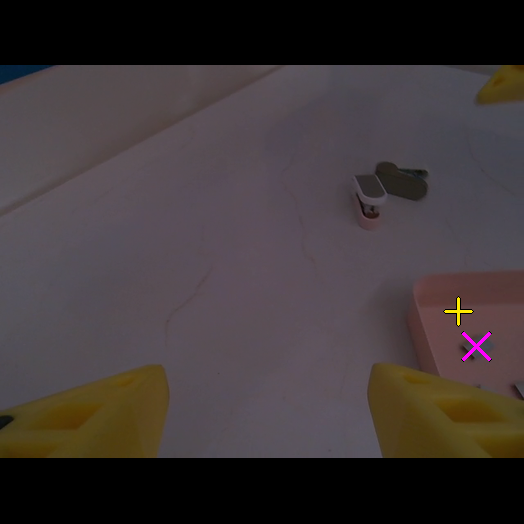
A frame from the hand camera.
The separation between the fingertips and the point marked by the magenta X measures 9.7 inches.
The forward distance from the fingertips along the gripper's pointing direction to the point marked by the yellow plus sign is 6.7 inches.
